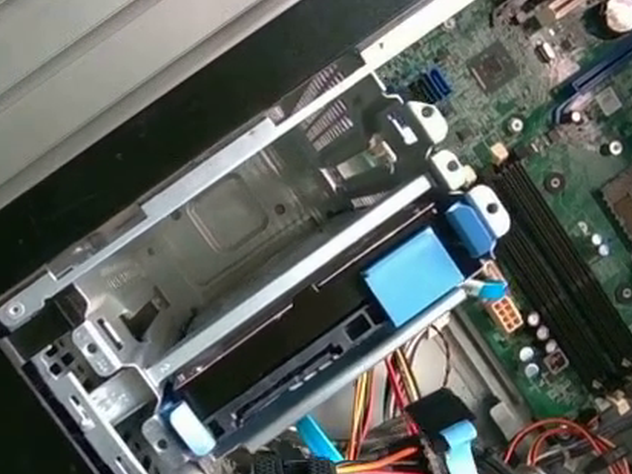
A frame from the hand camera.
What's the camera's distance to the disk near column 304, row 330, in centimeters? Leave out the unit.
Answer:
19.0
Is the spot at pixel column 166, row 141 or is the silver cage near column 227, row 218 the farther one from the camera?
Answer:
silver cage near column 227, row 218
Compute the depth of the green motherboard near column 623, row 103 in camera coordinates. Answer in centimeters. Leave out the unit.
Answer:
35.4
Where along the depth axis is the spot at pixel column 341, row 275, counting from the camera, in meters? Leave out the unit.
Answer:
0.191
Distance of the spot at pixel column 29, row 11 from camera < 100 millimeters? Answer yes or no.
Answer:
No
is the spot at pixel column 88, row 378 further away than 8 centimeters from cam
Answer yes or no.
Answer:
Yes
